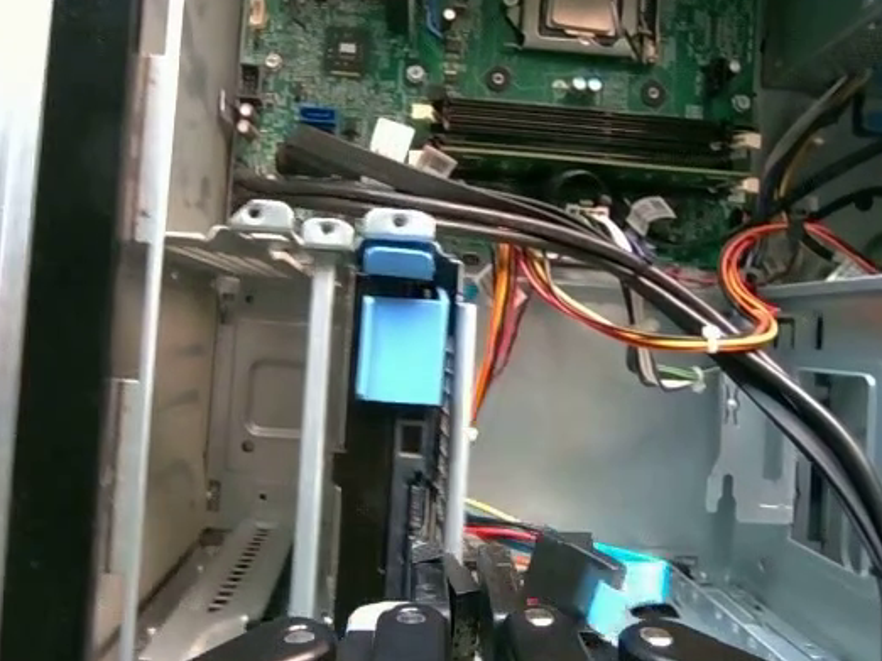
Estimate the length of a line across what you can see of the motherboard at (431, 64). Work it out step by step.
True size ≈ 24.6 cm
Edges: (240, 59), (756, 73)
Apparent size = √((756 - 240)² + (73 - 59)²) = 516 px
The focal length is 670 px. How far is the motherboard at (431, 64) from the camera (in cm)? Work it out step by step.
Depth = focal length × true size / apparent size = 670 × 24.6 / 516 = 31.9 cm
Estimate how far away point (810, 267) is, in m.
0.31
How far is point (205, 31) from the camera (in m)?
0.26
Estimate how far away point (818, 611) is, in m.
0.25
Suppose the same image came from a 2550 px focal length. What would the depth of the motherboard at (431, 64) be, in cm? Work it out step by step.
Depth = focal length × true size / apparent size = 2550 × 24.6 / 516 = 121.6 cm
